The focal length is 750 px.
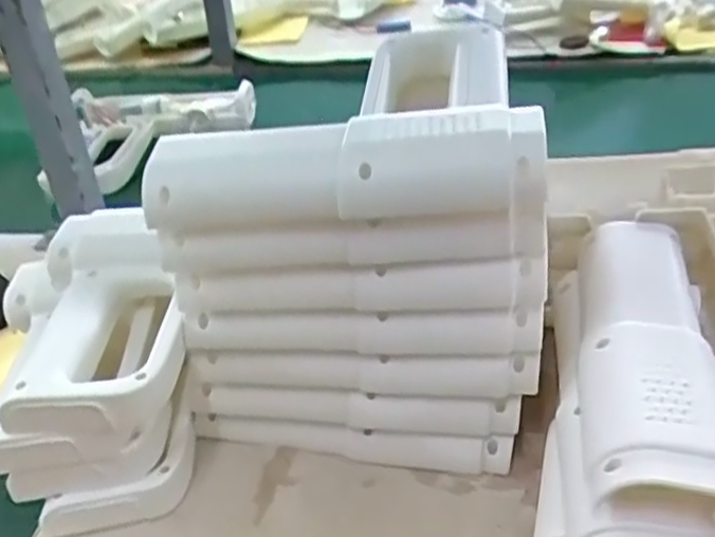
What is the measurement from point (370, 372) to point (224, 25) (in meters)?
0.675

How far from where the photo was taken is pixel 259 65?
99.3 cm

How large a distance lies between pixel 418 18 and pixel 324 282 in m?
0.771

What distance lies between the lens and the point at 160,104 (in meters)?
0.880

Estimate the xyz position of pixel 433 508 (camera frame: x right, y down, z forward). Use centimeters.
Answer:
(4.5, 14.4, 44.6)

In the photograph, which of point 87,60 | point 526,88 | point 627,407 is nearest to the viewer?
point 627,407

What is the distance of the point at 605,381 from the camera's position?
0.364m

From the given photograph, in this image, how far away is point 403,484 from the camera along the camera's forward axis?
0.459 m

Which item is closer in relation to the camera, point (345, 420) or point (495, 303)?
point (495, 303)

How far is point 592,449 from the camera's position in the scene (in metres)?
0.348

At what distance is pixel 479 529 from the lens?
0.434 metres

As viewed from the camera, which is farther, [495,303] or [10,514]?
[10,514]

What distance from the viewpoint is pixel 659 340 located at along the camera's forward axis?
0.377 meters

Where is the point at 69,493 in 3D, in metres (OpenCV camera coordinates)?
(-0.169, 0.132, 0.438)

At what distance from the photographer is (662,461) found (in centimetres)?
31.6

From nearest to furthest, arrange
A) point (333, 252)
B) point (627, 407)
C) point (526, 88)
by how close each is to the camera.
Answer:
point (627, 407) < point (333, 252) < point (526, 88)

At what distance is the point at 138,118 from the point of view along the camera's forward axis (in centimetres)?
86.3

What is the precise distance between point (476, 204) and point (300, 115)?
0.675 m

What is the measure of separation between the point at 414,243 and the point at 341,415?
0.442ft

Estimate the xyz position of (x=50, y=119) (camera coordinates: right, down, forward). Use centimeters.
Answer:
(-24.9, -12.0, 60.5)

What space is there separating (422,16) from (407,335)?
0.765m

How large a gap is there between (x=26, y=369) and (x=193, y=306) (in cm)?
9.2
